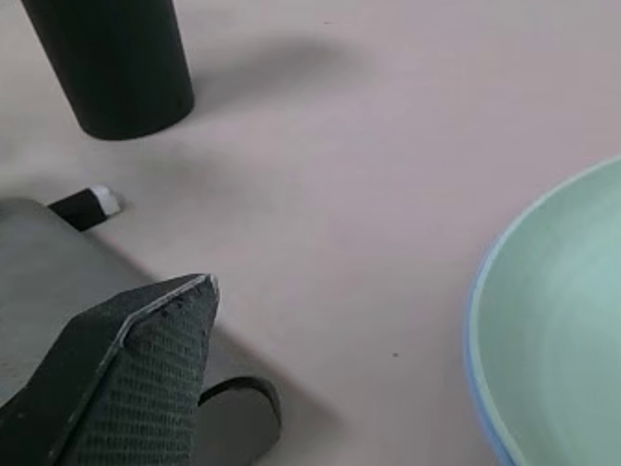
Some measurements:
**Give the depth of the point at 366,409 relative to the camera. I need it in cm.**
20.1

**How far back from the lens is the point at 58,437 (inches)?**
2.5

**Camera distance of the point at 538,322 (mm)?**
201

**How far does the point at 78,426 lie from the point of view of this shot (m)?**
0.065

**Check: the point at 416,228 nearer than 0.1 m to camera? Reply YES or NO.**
NO

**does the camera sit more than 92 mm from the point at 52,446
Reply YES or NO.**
NO

